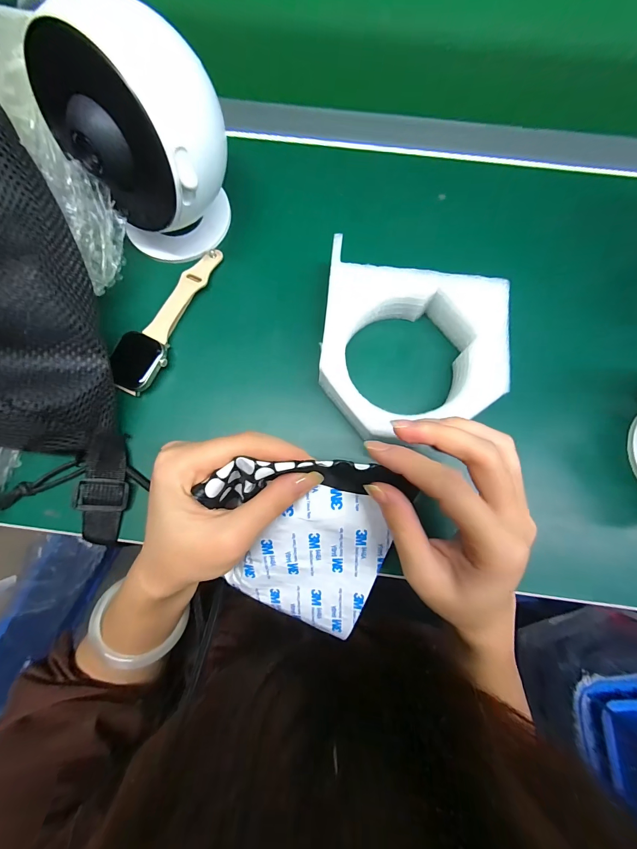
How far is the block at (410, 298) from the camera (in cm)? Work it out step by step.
Opposite edges: (334, 236), (507, 392)
Actual size ≈ 16.4 cm
Apparent size = √((507 - 334)² + (392 - 236)²) = 233 px
Focal length ≈ 330 px
Distance from the camera = focal length × actual size / apparent size = 330 × 16.4 / 233 = 23.2 cm
